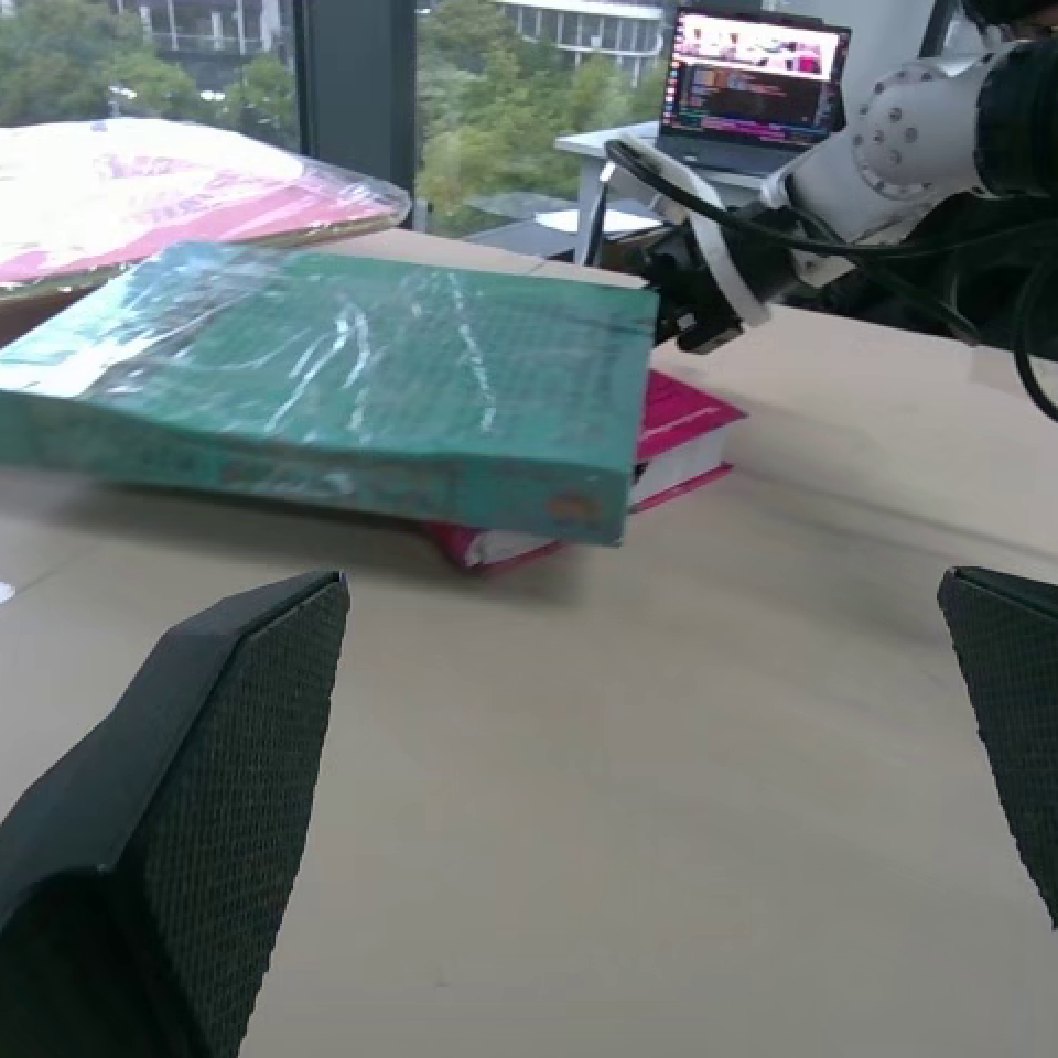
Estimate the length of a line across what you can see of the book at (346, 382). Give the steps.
True size ≈ 24.8 cm
Edge pixels: (15, 341), (639, 419)
Size in pixels = √((639 − 15)² + (419 − 341)²) = 629 px
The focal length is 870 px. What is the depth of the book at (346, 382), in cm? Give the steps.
Depth = focal length × true size ÷ size in pixels = 870 × 24.8 ÷ 629 = 34.3 cm
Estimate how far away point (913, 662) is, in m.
0.299
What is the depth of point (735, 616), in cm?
31.0
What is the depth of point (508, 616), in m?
0.295
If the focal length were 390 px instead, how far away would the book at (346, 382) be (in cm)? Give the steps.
Depth = focal length × true size ÷ size in pixels = 390 × 24.8 ÷ 629 = 15.4 cm
